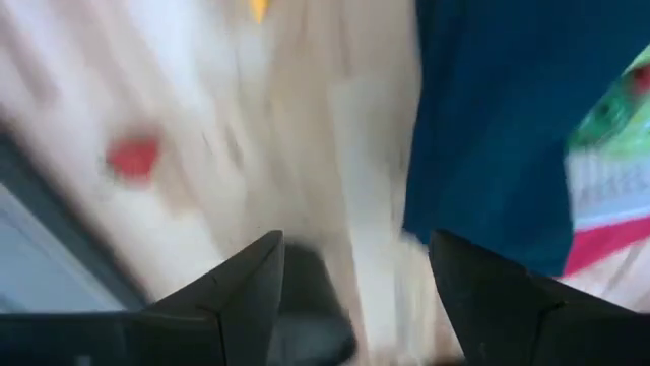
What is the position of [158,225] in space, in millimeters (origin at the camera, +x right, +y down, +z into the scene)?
(-152, 37, 299)

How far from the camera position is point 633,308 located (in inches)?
20.47

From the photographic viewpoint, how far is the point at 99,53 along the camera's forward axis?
0.209 m

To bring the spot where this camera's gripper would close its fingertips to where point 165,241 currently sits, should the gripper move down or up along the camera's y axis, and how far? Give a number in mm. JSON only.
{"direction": "down", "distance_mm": 35}

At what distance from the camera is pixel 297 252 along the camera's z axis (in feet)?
1.079

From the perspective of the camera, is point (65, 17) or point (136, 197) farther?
point (136, 197)

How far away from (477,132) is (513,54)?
1.89 inches

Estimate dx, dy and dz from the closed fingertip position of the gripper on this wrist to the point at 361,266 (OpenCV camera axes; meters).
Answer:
(0.029, 0.073, 0.259)

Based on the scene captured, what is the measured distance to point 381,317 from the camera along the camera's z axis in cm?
43.9

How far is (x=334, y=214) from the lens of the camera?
31.6 cm

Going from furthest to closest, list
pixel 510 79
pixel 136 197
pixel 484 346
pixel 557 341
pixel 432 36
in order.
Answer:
1. pixel 136 197
2. pixel 432 36
3. pixel 510 79
4. pixel 484 346
5. pixel 557 341

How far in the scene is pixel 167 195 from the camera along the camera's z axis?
0.922 feet

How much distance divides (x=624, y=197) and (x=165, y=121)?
0.340 meters

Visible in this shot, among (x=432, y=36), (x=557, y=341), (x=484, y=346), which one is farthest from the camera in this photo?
(x=432, y=36)

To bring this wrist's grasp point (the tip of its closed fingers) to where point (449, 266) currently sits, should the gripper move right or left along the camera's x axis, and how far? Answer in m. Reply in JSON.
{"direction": "right", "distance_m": 0.024}

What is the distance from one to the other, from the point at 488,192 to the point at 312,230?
0.168 m

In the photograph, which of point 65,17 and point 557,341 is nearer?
point 557,341

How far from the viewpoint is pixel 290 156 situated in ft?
0.892

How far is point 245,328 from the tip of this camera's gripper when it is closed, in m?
0.050

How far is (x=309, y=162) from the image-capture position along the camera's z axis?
0.277 metres

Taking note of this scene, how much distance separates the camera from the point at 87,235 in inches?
11.53

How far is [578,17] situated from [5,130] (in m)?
0.367

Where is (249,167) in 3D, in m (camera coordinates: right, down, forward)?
(-0.063, -0.015, 0.274)

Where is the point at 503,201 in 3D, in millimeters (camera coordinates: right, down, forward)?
(116, 11, 214)

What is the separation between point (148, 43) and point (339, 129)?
0.470 feet

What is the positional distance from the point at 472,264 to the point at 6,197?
33.5 centimetres

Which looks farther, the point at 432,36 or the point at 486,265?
the point at 432,36
